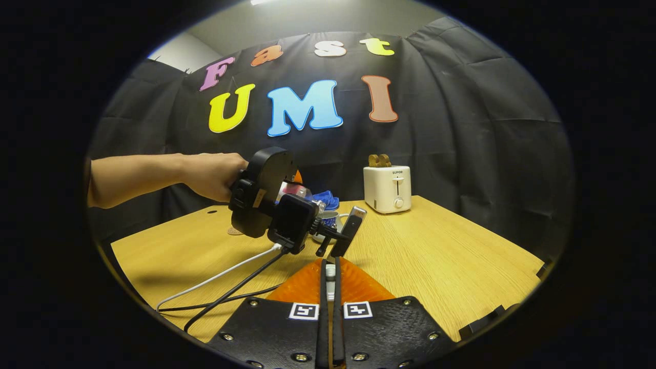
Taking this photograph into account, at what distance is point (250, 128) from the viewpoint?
2.266 ft

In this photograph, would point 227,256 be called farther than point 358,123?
No

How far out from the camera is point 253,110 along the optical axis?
67.6 cm

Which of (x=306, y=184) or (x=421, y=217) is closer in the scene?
(x=421, y=217)

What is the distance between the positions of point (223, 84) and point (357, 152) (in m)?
0.977

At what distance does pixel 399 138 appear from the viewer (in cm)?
69.4

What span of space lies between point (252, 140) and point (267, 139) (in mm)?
81

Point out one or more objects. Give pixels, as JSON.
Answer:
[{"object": "lid", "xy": [331, 271]}, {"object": "coaster", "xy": [234, 231]}]

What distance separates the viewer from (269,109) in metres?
0.677

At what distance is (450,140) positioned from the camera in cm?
58.5

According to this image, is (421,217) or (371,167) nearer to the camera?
(421,217)

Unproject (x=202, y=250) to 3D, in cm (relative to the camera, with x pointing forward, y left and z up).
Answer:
(28.8, 31.6, -17.5)

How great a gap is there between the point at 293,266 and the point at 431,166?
2.411 ft

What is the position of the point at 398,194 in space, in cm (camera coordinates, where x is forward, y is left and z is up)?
(48.2, -21.8, -2.1)

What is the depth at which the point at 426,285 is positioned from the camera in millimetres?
157

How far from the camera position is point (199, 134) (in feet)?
2.236

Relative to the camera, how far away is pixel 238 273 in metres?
0.218

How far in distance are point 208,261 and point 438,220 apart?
58.7 cm
